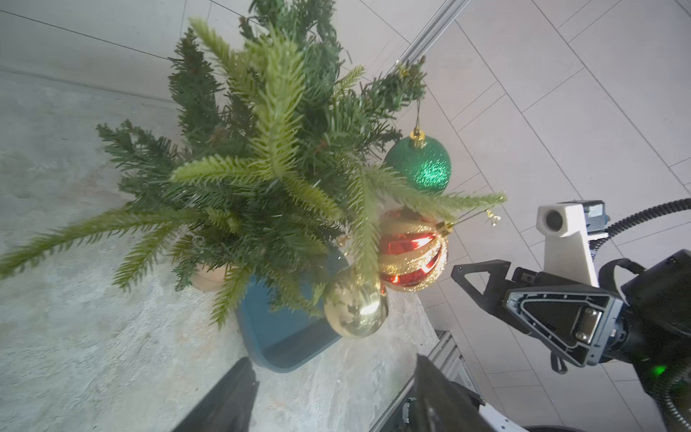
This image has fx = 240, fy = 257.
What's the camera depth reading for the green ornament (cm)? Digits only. 18.8
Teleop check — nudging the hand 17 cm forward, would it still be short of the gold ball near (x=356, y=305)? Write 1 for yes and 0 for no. 0
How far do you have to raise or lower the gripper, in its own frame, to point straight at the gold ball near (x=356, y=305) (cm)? down 5.1
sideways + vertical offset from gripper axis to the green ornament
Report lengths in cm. right 6.3 / up 4.7
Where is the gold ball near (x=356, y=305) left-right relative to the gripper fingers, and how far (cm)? right 1.4
